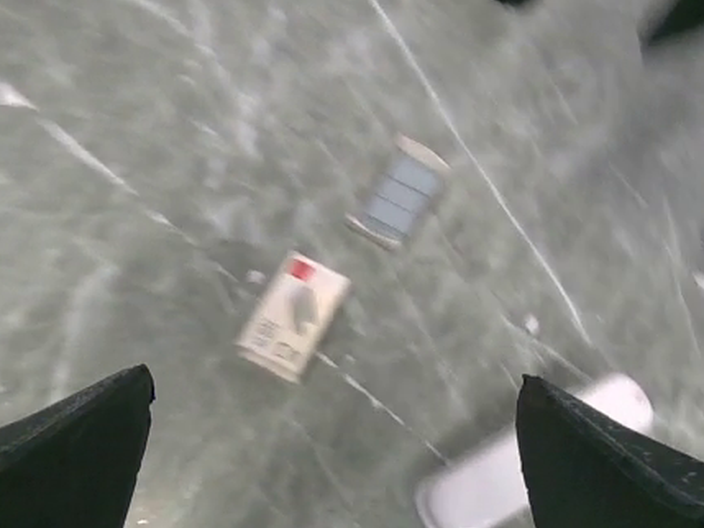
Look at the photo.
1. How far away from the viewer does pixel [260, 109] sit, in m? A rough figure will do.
0.36
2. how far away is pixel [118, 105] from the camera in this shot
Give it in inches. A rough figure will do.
14
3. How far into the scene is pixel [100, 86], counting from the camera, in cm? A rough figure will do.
35
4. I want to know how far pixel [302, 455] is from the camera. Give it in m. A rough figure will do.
0.29
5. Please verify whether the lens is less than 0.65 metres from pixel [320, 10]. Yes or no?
yes
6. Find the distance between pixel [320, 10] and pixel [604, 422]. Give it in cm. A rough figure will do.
34
